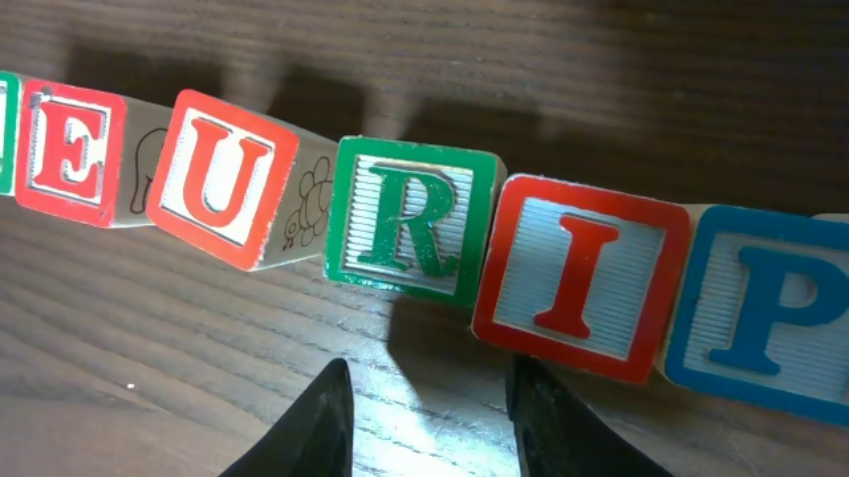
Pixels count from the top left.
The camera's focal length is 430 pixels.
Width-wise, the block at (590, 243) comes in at 3 cm.
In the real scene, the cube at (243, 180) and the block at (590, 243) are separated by 7 cm, point to point.
